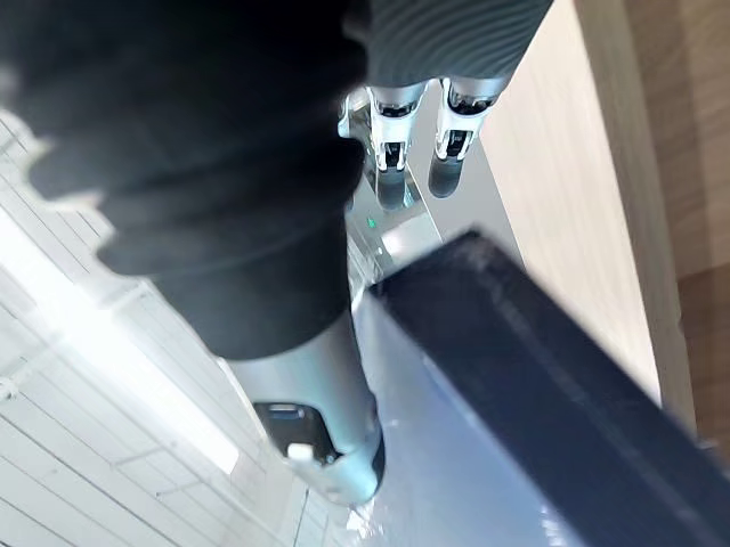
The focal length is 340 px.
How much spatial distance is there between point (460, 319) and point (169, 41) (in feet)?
0.476

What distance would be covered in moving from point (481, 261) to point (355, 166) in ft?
0.389

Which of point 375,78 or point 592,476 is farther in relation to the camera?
point 592,476

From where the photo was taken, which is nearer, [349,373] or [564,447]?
[349,373]

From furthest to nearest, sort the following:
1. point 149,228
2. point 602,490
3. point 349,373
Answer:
1. point 602,490
2. point 349,373
3. point 149,228

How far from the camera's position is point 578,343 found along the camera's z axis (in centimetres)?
15.5

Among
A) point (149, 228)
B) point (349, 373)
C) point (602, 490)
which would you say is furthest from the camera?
point (602, 490)

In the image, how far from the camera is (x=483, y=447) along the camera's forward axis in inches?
5.50

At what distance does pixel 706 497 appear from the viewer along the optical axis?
4.69 inches

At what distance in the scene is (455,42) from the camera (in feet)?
0.303

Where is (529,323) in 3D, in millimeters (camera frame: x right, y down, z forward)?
(81, 17, 159)

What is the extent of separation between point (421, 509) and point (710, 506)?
0.099 meters

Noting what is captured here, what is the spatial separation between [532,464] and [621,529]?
33 millimetres

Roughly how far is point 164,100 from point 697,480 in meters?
0.195

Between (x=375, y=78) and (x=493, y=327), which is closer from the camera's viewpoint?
(x=375, y=78)

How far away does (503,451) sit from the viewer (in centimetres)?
13.7

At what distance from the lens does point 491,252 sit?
0.172m

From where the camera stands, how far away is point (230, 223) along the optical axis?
0.054 meters

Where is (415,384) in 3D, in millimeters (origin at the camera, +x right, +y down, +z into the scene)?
(27, 43, 152)

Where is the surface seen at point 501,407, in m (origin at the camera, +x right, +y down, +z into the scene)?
(0.061, 0.050, 0.144)

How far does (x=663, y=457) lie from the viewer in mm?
130

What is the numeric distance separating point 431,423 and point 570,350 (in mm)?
71

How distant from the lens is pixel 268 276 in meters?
0.061
